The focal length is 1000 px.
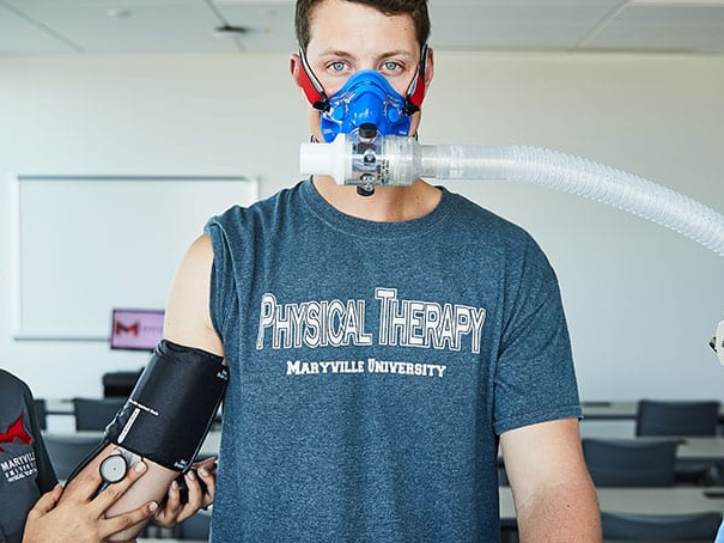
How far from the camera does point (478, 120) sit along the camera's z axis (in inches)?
295

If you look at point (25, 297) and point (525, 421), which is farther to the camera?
point (25, 297)

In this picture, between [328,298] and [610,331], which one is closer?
[328,298]

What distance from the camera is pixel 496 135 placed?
24.9 ft

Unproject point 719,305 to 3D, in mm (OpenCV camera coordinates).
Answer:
(2745, 263, 7633)

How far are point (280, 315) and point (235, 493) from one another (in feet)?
0.75

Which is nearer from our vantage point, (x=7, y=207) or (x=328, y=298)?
(x=328, y=298)

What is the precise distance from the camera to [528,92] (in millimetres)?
7524

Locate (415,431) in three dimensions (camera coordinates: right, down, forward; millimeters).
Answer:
(66, 196, 1215)

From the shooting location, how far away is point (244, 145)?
297 inches

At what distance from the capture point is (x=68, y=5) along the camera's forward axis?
589cm

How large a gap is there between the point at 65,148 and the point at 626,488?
505cm

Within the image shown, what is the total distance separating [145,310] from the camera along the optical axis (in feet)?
23.4

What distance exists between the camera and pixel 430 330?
1238 millimetres

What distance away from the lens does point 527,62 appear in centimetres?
752

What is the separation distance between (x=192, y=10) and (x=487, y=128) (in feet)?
8.31

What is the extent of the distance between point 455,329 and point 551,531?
267 millimetres

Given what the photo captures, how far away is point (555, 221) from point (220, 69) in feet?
9.14

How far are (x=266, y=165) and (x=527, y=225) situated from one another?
2018mm

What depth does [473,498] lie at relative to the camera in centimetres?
123

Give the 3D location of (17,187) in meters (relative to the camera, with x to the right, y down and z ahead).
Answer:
(-2.60, -0.63, 7.54)
